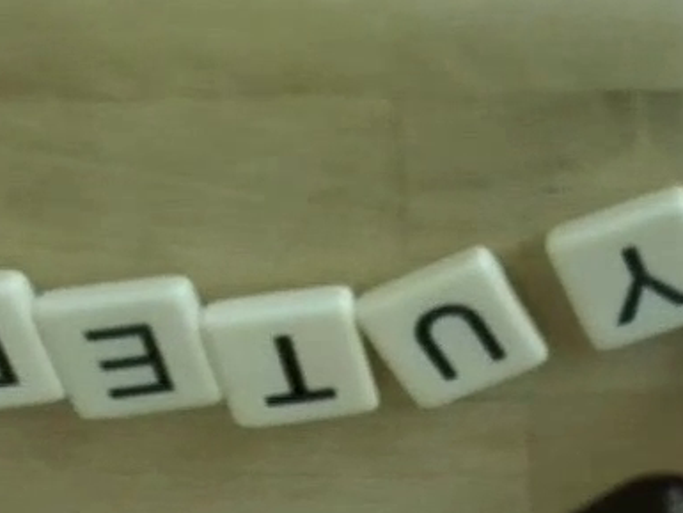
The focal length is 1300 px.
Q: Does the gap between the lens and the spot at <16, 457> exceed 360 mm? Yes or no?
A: no
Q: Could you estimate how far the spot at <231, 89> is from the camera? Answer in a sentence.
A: It's roughly 152 mm from the lens.
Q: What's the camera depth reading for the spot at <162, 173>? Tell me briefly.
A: 159 mm from the camera.
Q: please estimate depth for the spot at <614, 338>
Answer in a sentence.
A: The camera is 165 mm from the spot at <614, 338>.
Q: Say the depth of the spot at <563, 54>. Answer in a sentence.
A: It's 146 mm away.
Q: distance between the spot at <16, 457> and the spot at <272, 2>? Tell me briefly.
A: approx 77 mm
